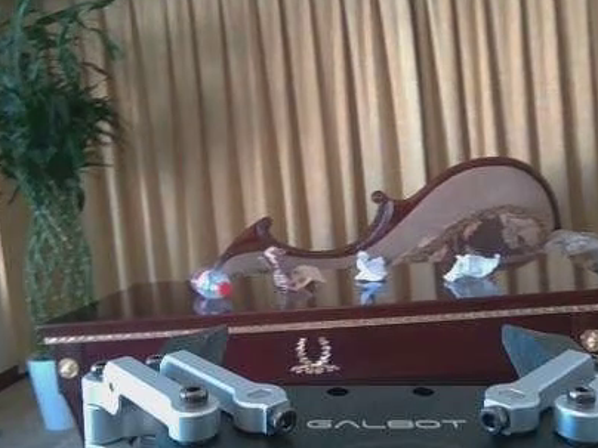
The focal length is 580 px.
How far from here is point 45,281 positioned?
2846mm

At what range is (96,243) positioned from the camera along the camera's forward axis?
3582 mm

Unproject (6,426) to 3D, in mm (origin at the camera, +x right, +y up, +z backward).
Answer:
(-1429, -994, -2969)

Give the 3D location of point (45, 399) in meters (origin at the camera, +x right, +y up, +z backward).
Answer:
(-1.189, -0.828, -2.834)

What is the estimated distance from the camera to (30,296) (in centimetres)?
284.3

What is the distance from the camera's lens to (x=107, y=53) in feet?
11.363

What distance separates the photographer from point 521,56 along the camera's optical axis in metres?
3.078

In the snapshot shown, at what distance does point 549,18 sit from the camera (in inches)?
119.24

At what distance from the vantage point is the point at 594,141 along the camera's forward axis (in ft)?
9.989

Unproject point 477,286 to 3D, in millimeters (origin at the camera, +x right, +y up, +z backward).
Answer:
(373, -129, -1193)

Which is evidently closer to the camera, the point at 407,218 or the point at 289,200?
the point at 407,218

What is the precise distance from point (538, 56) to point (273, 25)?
149.1 cm

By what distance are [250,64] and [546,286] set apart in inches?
100.54

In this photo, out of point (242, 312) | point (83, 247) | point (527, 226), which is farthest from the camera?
point (83, 247)

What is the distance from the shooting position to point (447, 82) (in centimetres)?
315.1

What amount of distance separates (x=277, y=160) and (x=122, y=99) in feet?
3.285

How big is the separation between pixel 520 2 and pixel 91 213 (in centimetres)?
276.4

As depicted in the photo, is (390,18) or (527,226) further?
(390,18)

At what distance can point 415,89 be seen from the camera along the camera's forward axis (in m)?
3.133

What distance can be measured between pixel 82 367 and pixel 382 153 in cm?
228.3

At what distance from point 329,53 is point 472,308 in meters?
2.415

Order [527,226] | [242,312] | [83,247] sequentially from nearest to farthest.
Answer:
[242,312]
[527,226]
[83,247]
